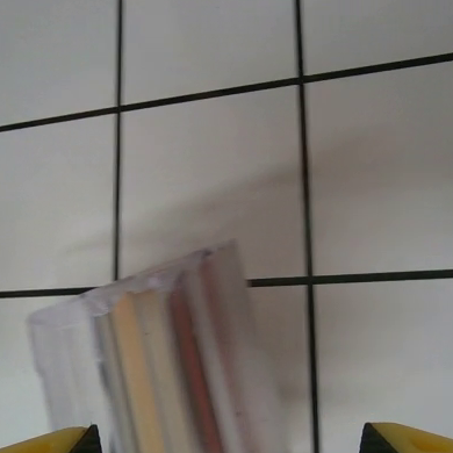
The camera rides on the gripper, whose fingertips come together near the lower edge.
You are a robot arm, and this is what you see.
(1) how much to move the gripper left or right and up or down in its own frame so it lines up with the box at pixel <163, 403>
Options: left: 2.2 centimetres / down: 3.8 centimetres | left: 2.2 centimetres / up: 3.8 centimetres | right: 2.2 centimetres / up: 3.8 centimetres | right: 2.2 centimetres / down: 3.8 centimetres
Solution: left: 2.2 centimetres / down: 3.8 centimetres
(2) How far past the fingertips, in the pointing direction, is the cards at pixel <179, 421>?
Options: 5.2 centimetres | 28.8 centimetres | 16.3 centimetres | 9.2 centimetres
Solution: 5.2 centimetres
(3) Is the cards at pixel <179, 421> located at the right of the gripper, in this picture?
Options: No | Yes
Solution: No
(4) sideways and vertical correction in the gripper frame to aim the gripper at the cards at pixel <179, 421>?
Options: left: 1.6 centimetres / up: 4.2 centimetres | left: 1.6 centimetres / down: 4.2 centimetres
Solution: left: 1.6 centimetres / down: 4.2 centimetres
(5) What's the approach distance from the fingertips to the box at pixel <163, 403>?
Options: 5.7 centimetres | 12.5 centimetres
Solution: 5.7 centimetres
